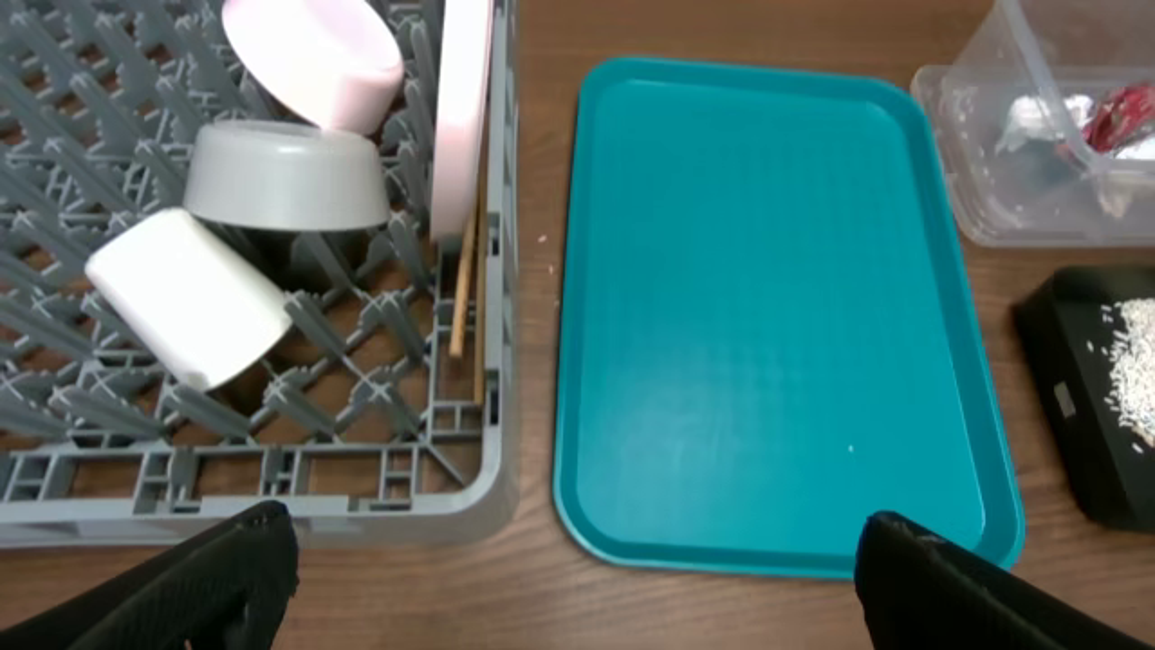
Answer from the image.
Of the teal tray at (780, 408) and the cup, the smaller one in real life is the cup.
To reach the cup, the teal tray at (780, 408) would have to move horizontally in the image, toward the left.
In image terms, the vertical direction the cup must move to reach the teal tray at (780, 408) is down.
